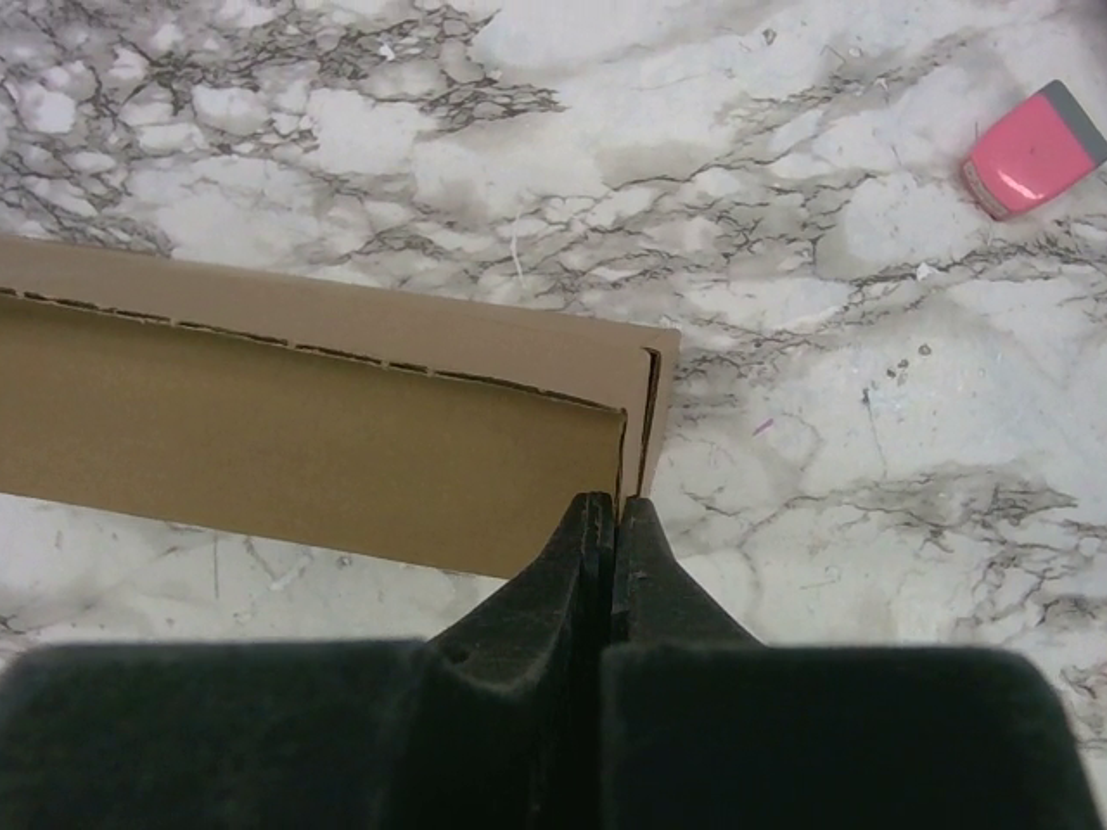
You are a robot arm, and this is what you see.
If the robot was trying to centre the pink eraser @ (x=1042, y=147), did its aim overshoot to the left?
Yes.
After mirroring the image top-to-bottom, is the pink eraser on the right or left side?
Right.
